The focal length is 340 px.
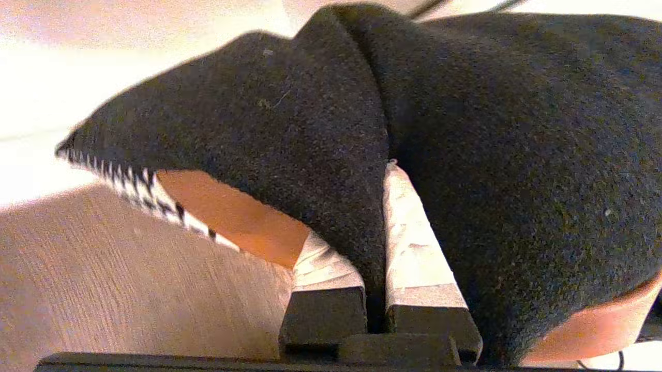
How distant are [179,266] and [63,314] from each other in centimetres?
19.9

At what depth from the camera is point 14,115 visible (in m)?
0.533

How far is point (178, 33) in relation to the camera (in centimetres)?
73.7

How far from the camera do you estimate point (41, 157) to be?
0.552 meters

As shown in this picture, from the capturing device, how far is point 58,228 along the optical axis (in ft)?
1.917

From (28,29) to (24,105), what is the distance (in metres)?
0.136

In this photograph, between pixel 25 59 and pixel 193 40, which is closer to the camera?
pixel 25 59

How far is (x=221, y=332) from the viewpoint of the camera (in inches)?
28.31

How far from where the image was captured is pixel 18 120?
0.535 m

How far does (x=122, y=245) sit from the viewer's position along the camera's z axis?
25.15 inches

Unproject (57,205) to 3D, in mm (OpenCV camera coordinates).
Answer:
(-491, 27, 585)

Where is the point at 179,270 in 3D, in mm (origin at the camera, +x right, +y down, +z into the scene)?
(-320, 167, 693)

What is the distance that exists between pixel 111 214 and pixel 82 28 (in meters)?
0.352

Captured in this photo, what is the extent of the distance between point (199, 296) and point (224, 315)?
0.070 metres

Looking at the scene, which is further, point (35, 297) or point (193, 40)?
point (193, 40)

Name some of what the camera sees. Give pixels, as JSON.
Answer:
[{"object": "black garment", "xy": [517, 155]}]

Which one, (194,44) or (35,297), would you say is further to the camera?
(194,44)

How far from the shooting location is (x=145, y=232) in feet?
2.193
